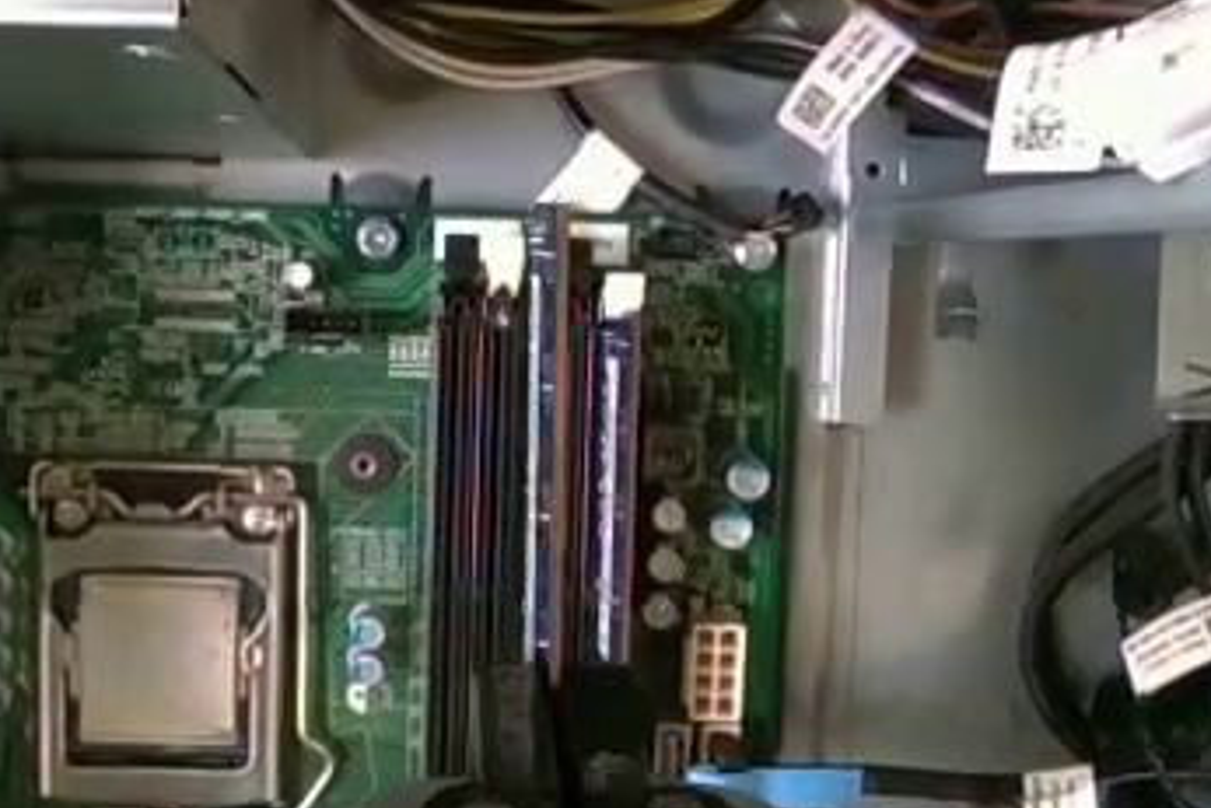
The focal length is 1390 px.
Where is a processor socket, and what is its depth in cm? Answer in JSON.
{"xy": [169, 561], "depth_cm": 26.2}
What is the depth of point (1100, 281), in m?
0.28
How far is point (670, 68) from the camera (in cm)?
27.4
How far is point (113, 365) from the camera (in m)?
0.26
